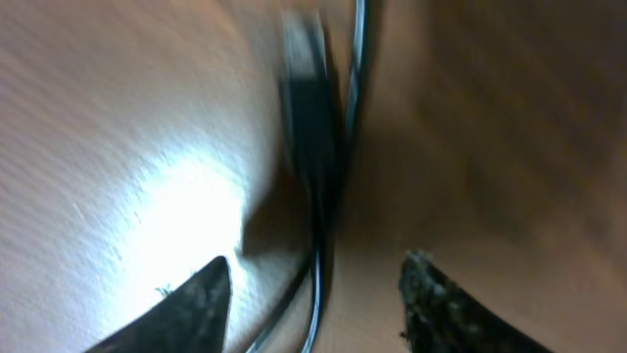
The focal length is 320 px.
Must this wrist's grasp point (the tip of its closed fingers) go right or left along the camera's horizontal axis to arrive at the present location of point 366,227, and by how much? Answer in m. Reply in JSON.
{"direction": "right", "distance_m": 0.019}

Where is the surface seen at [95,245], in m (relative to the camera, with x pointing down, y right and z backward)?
(0.024, -0.072, -0.105)

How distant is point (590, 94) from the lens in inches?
3.74

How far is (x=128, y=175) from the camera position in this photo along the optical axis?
0.328 feet

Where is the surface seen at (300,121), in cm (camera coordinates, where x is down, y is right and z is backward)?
(-1.6, -0.3, -9.6)

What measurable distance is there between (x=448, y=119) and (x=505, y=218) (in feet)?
0.128

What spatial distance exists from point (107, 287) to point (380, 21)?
0.407 ft

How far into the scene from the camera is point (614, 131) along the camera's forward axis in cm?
9.7

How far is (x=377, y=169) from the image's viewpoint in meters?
0.100

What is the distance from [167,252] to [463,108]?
0.347 ft

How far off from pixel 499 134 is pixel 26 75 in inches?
5.64

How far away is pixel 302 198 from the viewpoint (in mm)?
102

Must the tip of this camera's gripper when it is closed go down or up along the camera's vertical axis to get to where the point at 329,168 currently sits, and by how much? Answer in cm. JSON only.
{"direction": "up", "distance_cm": 3.7}

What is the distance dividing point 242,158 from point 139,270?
2.11 inches

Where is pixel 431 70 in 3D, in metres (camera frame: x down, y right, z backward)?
(-0.031, 0.036, -0.093)

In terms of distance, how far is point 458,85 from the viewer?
9.4 cm

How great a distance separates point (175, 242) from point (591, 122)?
5.39 inches

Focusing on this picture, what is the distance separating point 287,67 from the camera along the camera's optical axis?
93mm

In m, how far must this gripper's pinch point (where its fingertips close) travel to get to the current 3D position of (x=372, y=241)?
0.027

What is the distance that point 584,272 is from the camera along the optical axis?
0.356 ft

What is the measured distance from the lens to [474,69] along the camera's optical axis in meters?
0.093

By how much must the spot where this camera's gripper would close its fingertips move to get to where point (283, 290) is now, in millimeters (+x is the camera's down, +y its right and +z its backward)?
(5, -9, -15)
